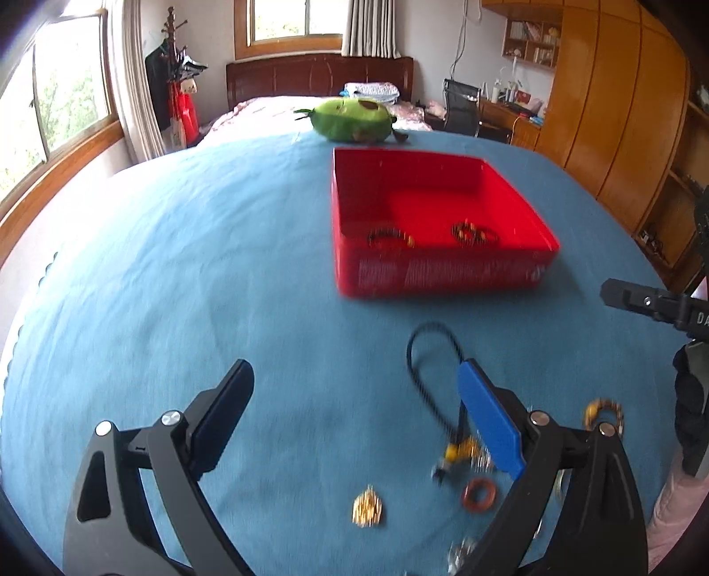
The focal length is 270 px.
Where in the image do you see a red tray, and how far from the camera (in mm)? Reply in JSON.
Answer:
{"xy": [443, 277], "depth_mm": 251}

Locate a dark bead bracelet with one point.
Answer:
(390, 235)

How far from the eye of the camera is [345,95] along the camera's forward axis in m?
1.931

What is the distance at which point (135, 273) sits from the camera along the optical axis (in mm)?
275

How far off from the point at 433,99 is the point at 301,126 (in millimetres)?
1683

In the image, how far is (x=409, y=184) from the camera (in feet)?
1.344

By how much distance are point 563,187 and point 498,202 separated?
0.403 metres

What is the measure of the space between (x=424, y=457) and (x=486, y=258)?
183 millimetres

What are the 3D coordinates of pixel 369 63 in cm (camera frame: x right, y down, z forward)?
(13.5, -217.6, 191.9)

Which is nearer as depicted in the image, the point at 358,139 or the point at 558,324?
the point at 558,324

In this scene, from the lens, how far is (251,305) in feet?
0.835

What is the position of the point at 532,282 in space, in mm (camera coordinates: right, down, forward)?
(208, -11, 272)

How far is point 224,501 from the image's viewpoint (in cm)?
13.9

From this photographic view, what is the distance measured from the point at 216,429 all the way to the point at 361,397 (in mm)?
146

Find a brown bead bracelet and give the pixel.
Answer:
[605, 404]

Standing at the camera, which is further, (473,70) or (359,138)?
(473,70)

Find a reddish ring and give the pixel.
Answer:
(478,494)

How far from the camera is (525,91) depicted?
1.935 meters

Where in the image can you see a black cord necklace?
(425, 354)

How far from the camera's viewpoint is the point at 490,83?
2.096 meters

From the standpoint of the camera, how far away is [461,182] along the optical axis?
1.341 feet

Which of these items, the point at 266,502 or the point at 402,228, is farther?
the point at 402,228

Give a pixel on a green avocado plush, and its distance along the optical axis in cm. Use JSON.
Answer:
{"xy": [352, 119], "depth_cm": 49.2}
